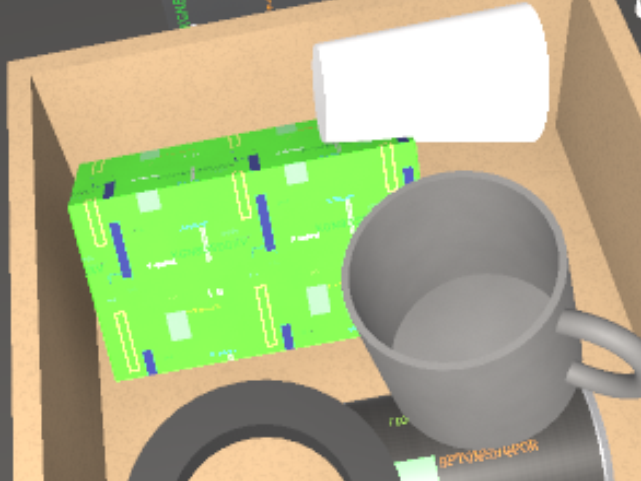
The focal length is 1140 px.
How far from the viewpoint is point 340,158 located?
0.529 meters

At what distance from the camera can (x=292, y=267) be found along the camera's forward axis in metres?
0.549

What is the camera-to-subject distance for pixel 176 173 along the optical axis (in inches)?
21.31

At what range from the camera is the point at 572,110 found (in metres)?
0.631

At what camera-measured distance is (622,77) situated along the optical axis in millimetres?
535

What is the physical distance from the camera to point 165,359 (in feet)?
1.843

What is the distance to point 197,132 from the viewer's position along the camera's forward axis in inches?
24.61

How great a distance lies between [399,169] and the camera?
53.5 centimetres

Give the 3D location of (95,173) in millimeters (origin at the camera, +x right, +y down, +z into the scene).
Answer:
(-111, -33, 560)
